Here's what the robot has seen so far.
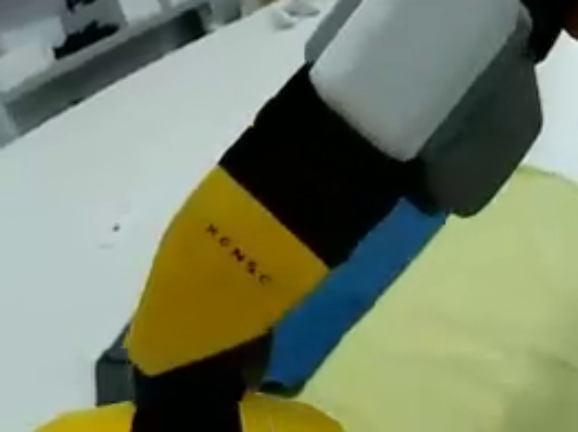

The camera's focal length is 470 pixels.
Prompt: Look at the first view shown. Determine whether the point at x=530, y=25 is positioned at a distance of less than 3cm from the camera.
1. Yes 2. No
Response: 2

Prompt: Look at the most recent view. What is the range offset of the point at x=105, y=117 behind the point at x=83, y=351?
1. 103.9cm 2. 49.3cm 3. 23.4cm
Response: 2

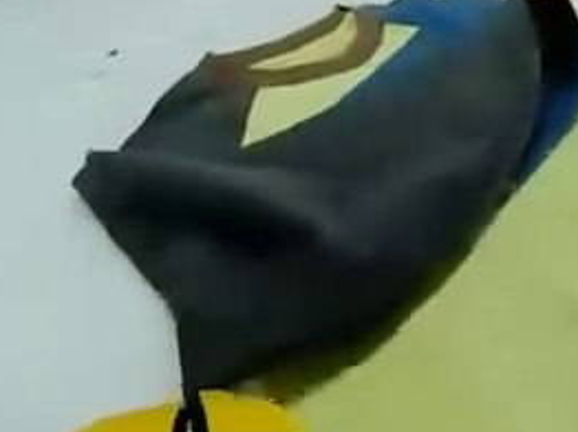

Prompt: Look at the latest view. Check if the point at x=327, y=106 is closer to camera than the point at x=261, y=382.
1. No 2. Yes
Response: 1

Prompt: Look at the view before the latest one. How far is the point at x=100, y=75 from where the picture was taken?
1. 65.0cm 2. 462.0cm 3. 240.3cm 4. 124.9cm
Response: 3

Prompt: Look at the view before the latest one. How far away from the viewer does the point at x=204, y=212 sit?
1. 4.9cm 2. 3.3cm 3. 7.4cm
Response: 3

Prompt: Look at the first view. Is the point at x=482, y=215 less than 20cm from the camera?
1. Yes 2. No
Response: 2

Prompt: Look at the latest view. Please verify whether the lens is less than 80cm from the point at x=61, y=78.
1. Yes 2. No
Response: 1

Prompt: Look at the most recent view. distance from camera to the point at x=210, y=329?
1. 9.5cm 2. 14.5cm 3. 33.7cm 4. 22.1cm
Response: 2

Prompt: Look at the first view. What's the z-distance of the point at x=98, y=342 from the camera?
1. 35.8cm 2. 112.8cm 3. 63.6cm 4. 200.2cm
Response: 1

